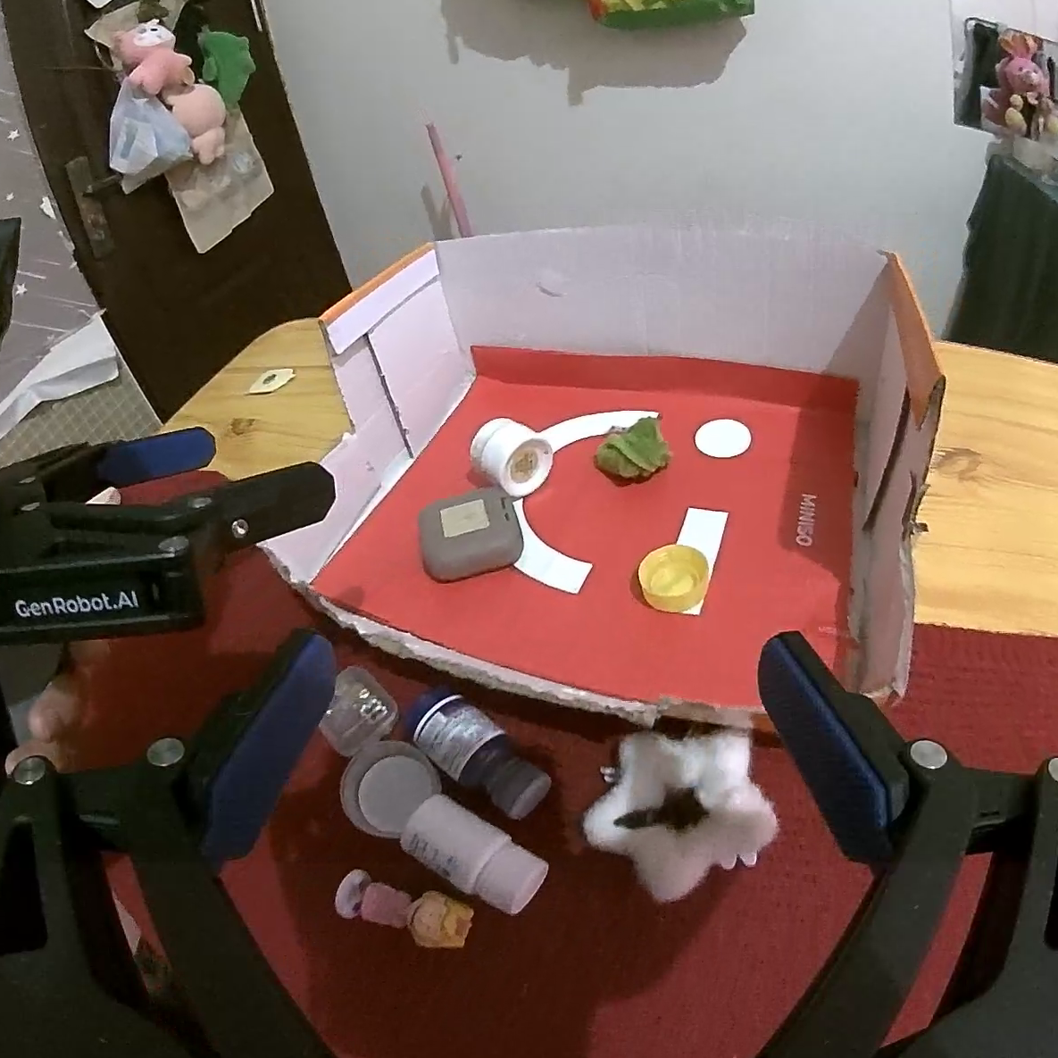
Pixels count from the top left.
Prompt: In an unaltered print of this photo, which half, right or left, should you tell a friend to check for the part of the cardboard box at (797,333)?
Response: right

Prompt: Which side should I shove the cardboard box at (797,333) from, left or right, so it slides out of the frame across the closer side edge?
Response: left

